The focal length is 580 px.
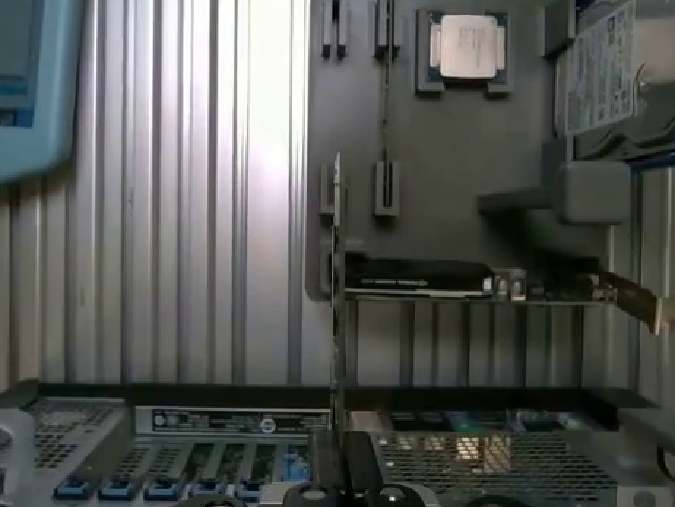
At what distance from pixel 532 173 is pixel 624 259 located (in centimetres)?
9.2

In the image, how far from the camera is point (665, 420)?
1.136ft

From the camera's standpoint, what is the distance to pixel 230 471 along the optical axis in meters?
0.33

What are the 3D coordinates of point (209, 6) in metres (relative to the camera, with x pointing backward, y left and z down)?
(-0.394, 0.090, -0.175)

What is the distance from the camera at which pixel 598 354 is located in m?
0.42

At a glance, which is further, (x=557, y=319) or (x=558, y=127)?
(x=557, y=319)

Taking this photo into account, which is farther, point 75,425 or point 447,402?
point 447,402

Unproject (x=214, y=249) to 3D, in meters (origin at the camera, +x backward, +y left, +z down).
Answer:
(-0.401, 0.087, -0.003)

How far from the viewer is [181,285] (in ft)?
1.31

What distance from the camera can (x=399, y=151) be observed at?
0.40 meters

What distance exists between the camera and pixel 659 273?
423mm

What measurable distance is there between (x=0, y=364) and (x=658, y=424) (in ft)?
1.38

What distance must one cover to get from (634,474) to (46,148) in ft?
1.26

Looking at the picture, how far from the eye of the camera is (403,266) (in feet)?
1.13

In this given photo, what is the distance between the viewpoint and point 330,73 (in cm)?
39.4

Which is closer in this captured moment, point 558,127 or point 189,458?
point 189,458

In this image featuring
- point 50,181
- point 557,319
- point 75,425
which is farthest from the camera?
point 557,319

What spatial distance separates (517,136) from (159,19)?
26.4 centimetres

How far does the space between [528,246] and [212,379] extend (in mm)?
239

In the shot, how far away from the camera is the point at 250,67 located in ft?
1.30

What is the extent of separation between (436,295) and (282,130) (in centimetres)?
16.1

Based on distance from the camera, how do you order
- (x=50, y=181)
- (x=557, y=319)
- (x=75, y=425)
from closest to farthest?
(x=75, y=425) < (x=50, y=181) < (x=557, y=319)

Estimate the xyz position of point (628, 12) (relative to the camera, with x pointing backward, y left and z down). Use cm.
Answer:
(-30.9, -15.4, -12.8)
